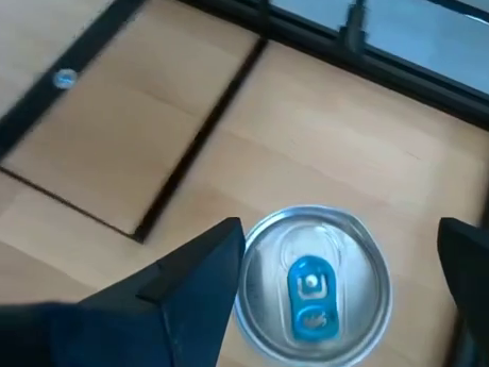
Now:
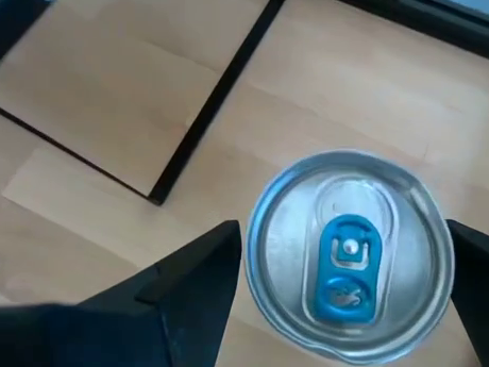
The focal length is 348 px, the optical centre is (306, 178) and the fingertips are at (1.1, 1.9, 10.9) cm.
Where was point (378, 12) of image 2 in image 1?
[345, 66]
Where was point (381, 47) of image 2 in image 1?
[345, 98]
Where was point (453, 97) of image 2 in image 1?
[410, 144]
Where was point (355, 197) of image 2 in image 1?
[310, 241]
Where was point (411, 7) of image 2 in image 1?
[374, 66]
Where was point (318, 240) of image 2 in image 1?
[285, 279]
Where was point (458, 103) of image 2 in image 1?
[414, 149]
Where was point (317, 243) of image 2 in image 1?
[285, 281]
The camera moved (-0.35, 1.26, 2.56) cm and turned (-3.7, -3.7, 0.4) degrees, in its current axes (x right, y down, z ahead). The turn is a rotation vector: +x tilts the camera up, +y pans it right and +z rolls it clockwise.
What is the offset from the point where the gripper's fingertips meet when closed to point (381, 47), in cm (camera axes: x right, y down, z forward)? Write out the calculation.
Same point in image 1: (345, 98)
Lens distortion: small
Without the rotation = (345, 98) rotated by (3.7, 3.7, -0.4) degrees = (368, 73)
Disparity in y = 73 - 47 = 26 px
Pixels from centre = 73 - 178 = -105 px
Depth = (focal length * move down - pixels from centre * move ahead) / disparity = (348 * 1.26 - (-105) * 2.56) / 26 = (438.48 - (-268.8)) / 26 = 707.28 / 26 = 27.2 cm
Right of the camera = (x - centre x) * depth / focal length = (381 - 306) * 27.2 / 348 = 5.9 cm
Down from the camera = (y - centre y) * depth / focal length = (47 - 178) * 27.2 / 348 = -10.2 cm
Offset = (right, down, depth) - fingertips = (5.9, -10.2, 27.2) - (1.1, 1.9, 10.9) = (4.8, -12.1, 16.3) cm
Would the fingertips close on that exact spot? no
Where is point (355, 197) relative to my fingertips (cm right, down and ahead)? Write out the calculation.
Same point in image 1: (310, 241)
Lens distortion: small
Without the rotation = (310, 241) rotated by (3.7, 3.7, -0.4) degrees = (333, 218)
Disparity in x = 333 - 355 = -22 px
Pixels from centre = 333 - 306 = 27 px
Depth = (focal length * move right - pixels from centre * move ahead) / disparity = (348 * (-0.35) - 27 * 2.56) / (-22) = (-121.8 - 69.12) / (-22) = -190.92 / (-22) = 8.7 cm
Right of the camera = (x - centre x) * depth / focal length = (355 - 306) * 8.7 / 348 = 1.2 cm
Down from the camera = (y - centre y) * depth / focal length = (197 - 178) * 8.7 / 348 = 0.5 cm
Offset = (right, down, depth) - fingertips = (1.2, 0.5, 8.7) - (1.1, 1.9, 10.9) = (0.1, -1.4, -2.2) cm
Would the fingertips close on that exact spot? no
